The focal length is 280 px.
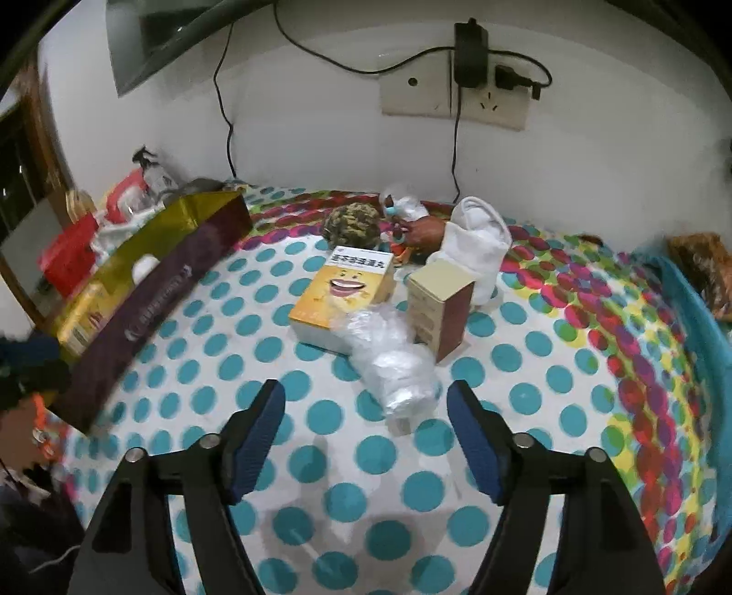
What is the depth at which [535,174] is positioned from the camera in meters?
0.255

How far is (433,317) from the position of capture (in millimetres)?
155

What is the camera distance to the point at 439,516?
0.119 m

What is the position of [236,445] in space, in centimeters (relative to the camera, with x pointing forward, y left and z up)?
(6.9, 3.7, -3.9)

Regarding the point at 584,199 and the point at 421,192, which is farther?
the point at 421,192

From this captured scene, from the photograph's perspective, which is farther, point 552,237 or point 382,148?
point 382,148

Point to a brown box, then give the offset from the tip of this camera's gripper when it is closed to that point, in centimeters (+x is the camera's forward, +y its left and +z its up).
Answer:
[439, 311], offset (1.8, -3.9, 3.6)

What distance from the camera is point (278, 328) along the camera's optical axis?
0.724 feet

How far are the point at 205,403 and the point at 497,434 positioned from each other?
0.191m

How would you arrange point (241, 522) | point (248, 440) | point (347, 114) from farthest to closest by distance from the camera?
point (347, 114) → point (241, 522) → point (248, 440)

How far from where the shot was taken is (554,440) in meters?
0.134

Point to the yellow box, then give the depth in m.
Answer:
(341, 293), 0.197 m

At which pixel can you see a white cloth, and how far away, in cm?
(481,247), 17.1 cm

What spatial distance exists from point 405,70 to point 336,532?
40.6cm

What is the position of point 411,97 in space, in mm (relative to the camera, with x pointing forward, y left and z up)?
(249, -54, 243)

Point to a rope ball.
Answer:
[352, 224]

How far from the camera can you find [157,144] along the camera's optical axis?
0.455 metres

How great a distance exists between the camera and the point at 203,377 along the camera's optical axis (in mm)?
192

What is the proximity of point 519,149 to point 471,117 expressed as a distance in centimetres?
6.5

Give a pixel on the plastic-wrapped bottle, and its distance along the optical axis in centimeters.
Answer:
(394, 362), 15.1 centimeters

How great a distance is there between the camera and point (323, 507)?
12.8 centimetres

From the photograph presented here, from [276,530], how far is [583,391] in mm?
221
